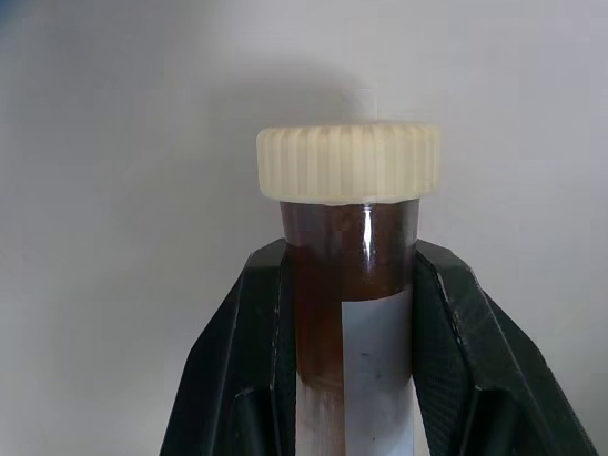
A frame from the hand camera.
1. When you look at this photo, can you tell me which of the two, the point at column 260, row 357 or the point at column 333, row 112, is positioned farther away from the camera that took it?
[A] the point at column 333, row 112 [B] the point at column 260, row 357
A
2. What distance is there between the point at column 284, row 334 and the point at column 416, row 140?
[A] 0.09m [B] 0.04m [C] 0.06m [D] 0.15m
B
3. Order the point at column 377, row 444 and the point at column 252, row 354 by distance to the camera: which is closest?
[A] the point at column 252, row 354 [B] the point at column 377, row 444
A
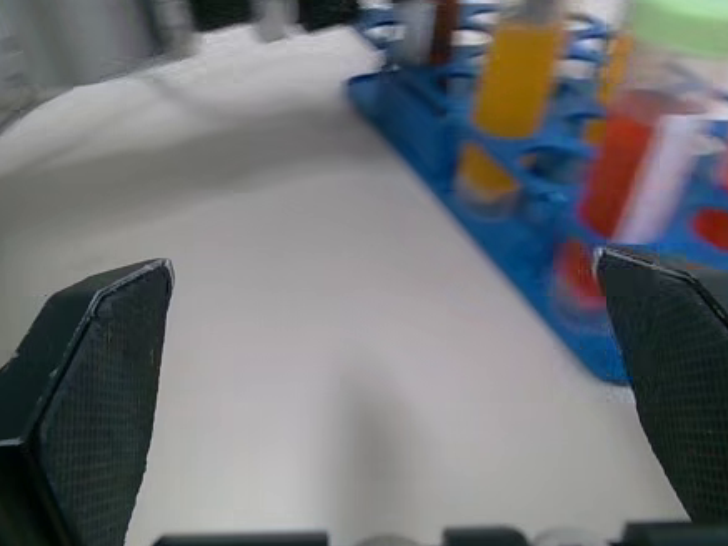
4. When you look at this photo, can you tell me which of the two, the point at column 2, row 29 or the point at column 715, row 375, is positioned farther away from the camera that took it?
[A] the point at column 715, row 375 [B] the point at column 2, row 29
B
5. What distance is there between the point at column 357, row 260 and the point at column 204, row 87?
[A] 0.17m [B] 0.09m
A
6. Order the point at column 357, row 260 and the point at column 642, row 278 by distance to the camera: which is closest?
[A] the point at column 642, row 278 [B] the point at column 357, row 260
A
